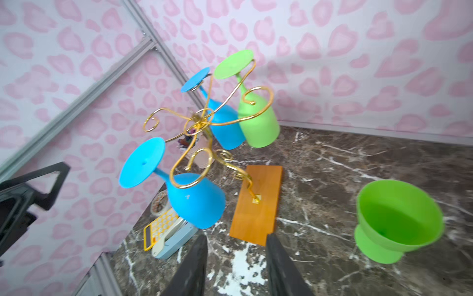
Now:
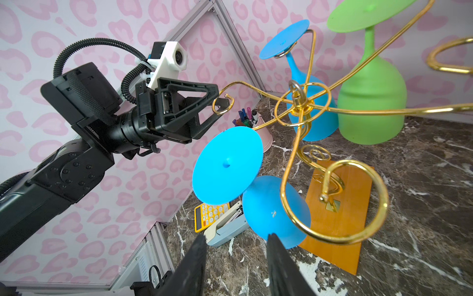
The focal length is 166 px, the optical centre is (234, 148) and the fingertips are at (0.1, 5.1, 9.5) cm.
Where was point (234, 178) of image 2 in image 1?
[149, 169]
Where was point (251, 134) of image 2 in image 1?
[162, 141]
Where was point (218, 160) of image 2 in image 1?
[138, 161]
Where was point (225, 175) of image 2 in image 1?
[142, 170]
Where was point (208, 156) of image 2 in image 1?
[132, 160]
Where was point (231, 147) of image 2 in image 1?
[150, 151]
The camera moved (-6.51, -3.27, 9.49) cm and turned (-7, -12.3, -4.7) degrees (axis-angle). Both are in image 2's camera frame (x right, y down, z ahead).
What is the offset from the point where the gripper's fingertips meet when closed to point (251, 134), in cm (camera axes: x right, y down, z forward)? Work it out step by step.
In image 1: (162, 141)
Lens distortion: small
With the camera's turn undone = (162, 141) rotated by (7, 12.3, 4.7) degrees = (202, 117)
Parallax in x = 202 - 251 = -49 px
Pixels from centre = 202 - 234 = -32 px
Depth = (focal length * move right - pixels from centre * move ahead) / parallax = (166 * (-6.51) - (-32) * 9.49) / (-49) = (-1080.66 - (-303.68)) / (-49) = -776.98 / (-49) = 15.9 cm
Right of the camera = (x - centre x) * depth / focal length = (251 - 234) * 15.9 / 166 = 1.6 cm
Down from the camera = (y - centre y) * depth / focal length = (134 - 148) * 15.9 / 166 = -1.3 cm
From the fingertips = (right, down, depth) - fingertips = (1.6, -1.3, 15.9) - (0.1, 5.1, 9.5) = (1.5, -6.4, 6.4) cm
Between the fingers? no
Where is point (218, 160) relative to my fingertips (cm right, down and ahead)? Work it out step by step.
In image 1: (138, 161)
Lens distortion: small
With the camera's turn undone = (138, 161) rotated by (7, 12.3, 4.7) degrees = (181, 135)
Parallax in x = 181 - 218 = -37 px
Pixels from centre = 181 - 234 = -53 px
Depth = (focal length * move right - pixels from centre * move ahead) / parallax = (166 * (-6.51) - (-53) * 9.49) / (-37) = (-1080.66 - (-502.97)) / (-37) = -577.69 / (-37) = 15.6 cm
Right of the camera = (x - centre x) * depth / focal length = (218 - 234) * 15.6 / 166 = -1.5 cm
Down from the camera = (y - centre y) * depth / focal length = (160 - 148) * 15.6 / 166 = 1.1 cm
From the fingertips = (right, down, depth) - fingertips = (-1.5, 1.1, 15.6) - (0.1, 5.1, 9.5) = (-1.6, -4.0, 6.1) cm
Between the fingers? no
